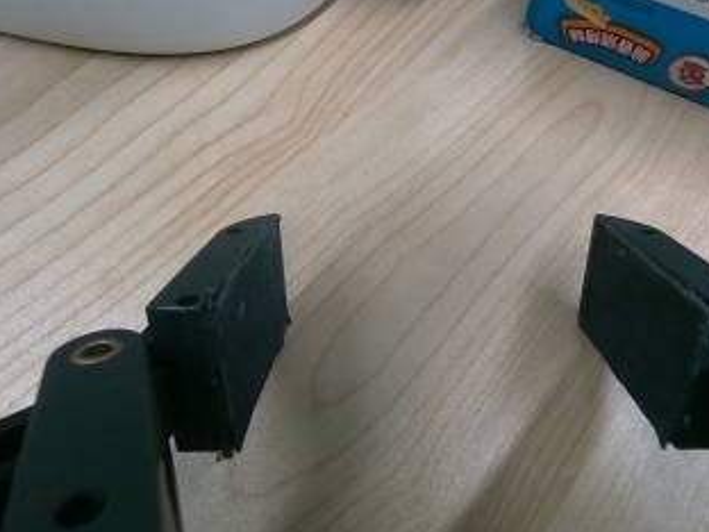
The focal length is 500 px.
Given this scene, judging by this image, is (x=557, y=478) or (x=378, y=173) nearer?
(x=557, y=478)

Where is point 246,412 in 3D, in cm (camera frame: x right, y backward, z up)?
(-1.6, -7.4, -2.2)

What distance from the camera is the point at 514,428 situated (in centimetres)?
9.3

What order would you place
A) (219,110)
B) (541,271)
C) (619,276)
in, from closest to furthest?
1. (619,276)
2. (541,271)
3. (219,110)

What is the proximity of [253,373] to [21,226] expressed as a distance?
0.08m

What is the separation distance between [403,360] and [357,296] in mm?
17

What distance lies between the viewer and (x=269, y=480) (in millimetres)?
93

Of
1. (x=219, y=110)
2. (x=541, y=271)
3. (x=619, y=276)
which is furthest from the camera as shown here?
(x=219, y=110)

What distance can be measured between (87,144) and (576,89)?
0.13 m

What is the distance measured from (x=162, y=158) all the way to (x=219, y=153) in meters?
0.01

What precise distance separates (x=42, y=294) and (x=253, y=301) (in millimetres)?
65

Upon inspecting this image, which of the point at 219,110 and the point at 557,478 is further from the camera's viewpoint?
the point at 219,110

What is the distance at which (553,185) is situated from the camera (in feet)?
0.38

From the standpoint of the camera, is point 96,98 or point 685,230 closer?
point 685,230

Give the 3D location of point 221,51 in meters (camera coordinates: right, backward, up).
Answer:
(-0.037, -0.144, 0.061)

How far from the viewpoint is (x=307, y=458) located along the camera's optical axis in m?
0.09

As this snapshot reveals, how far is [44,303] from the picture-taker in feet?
0.37

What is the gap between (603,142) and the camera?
12.0cm

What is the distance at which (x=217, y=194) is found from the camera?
123 mm

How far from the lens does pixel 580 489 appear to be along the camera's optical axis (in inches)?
3.42

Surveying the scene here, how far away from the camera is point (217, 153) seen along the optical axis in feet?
0.42

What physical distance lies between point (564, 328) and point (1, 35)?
17.5 cm

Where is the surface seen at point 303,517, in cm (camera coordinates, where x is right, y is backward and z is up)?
(-0.9, -9.0, -4.5)
